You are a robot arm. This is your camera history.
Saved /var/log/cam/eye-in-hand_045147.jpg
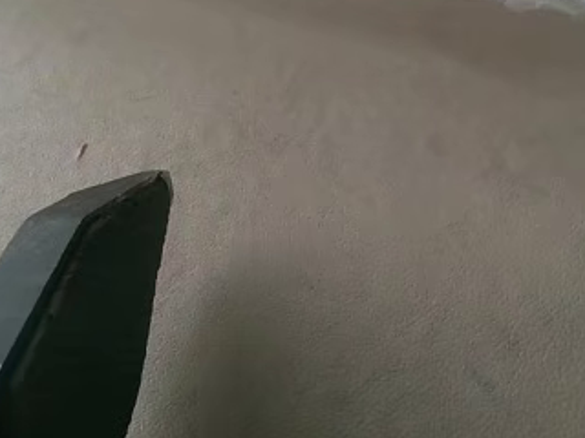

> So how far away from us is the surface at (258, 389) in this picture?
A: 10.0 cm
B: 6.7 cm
A
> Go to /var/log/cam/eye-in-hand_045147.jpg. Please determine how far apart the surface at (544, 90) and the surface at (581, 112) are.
0.8 cm
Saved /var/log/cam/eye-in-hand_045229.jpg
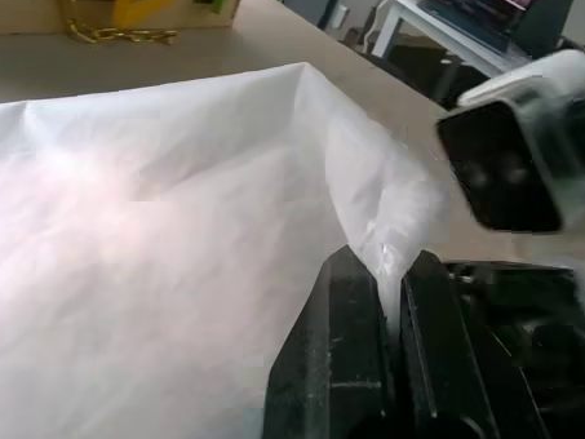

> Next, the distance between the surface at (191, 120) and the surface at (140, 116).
1.1 cm
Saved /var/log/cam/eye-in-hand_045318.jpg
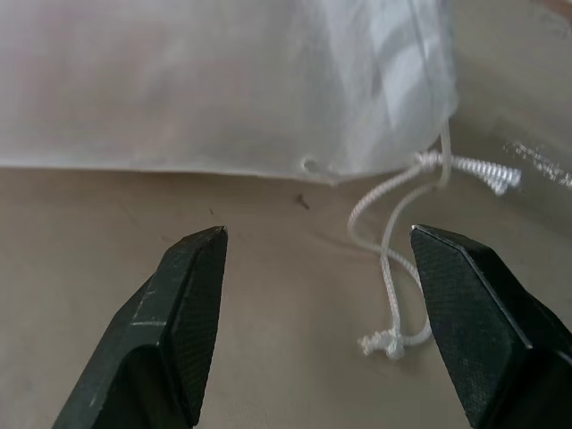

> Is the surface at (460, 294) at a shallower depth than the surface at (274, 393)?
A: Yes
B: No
A
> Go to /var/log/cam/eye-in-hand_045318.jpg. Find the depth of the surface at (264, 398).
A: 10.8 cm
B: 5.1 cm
A
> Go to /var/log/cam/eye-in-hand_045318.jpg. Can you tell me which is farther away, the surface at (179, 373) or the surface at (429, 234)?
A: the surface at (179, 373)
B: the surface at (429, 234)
B
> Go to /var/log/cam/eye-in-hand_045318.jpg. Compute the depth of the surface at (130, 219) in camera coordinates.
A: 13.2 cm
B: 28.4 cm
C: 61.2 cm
A
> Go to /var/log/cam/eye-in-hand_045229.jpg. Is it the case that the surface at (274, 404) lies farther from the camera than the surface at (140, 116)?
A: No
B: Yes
A
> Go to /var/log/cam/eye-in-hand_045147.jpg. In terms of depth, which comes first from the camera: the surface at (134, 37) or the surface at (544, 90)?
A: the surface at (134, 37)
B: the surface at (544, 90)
B
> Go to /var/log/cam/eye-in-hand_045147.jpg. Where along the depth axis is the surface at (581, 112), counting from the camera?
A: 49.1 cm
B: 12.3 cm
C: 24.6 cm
B
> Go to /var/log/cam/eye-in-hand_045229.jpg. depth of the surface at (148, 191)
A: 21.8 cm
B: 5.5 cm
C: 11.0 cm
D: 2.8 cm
C
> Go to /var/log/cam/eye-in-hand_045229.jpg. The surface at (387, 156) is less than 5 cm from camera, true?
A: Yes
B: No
B
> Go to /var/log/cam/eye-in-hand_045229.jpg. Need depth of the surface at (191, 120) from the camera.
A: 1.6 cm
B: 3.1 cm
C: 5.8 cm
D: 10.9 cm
D
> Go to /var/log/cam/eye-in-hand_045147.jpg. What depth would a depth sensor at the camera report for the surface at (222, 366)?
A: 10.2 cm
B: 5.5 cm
A
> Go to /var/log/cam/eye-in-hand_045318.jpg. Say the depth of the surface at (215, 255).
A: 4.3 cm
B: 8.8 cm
B
